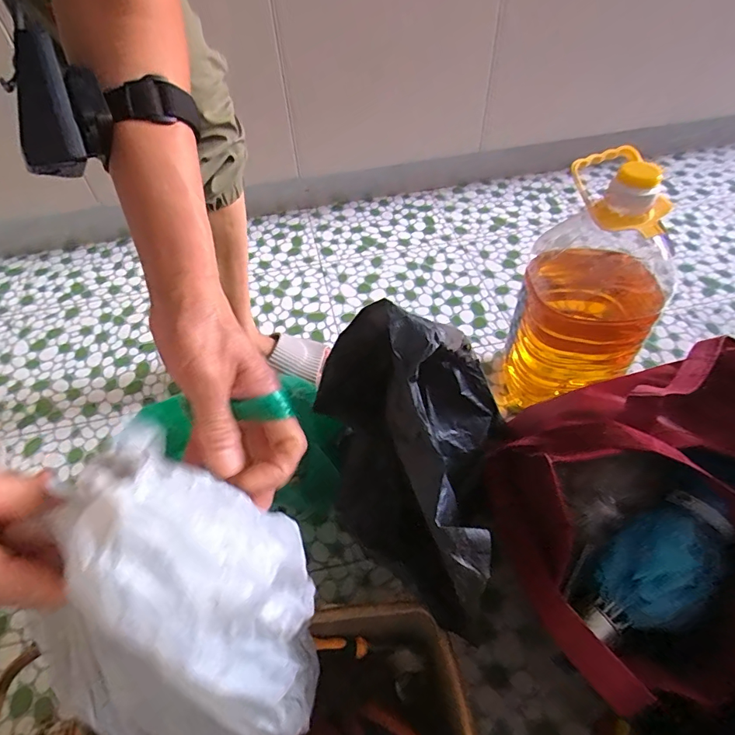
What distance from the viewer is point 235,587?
0.219 metres

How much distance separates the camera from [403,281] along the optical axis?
0.923 meters

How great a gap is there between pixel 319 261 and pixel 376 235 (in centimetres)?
15.1

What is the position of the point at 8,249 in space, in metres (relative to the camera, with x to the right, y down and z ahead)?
(-0.845, -0.277, 1.079)

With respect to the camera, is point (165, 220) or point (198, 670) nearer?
point (198, 670)

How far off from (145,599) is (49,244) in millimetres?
1181

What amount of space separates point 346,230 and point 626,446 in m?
0.848

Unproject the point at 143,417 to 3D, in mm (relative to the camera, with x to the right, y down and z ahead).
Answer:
(-113, 25, 230)

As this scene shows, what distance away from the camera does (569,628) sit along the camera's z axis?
31.1cm

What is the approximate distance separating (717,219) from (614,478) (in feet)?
3.479

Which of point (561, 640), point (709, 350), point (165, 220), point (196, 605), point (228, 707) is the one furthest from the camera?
point (709, 350)

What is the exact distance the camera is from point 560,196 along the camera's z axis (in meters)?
1.151

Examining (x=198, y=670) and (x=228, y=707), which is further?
(x=228, y=707)

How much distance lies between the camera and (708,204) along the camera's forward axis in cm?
113.3

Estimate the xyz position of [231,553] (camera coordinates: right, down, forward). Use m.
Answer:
(-0.067, 0.092, 0.226)

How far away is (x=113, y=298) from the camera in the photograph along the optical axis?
0.922 metres

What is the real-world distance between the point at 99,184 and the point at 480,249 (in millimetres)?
797

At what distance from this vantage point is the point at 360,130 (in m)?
0.939

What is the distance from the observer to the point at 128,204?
291 millimetres

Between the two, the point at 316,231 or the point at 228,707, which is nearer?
the point at 228,707

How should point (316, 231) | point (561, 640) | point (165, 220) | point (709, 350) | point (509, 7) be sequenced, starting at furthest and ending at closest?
point (316, 231) > point (509, 7) > point (709, 350) > point (561, 640) > point (165, 220)

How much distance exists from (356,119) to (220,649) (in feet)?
3.048

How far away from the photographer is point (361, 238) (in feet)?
3.394
